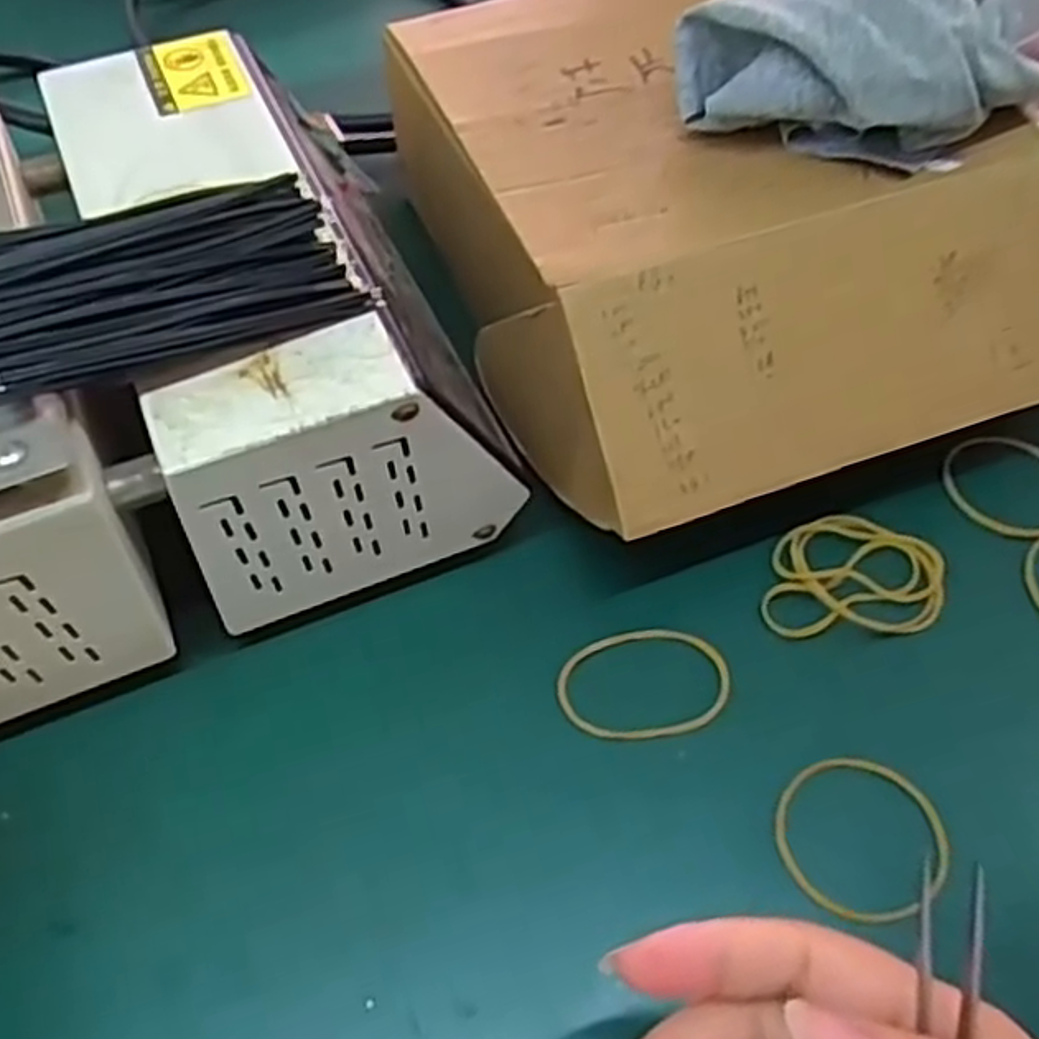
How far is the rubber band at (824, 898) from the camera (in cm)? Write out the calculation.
Edge pixels: (773, 841), (950, 841)
Physical size ≈ 4.9 cm
Apparent size = 950 − 773 = 177 px
Focal length ≈ 1030 px
Depth = focal length × physical size / apparent size = 1030 × 4.9 / 177 = 28.5 cm
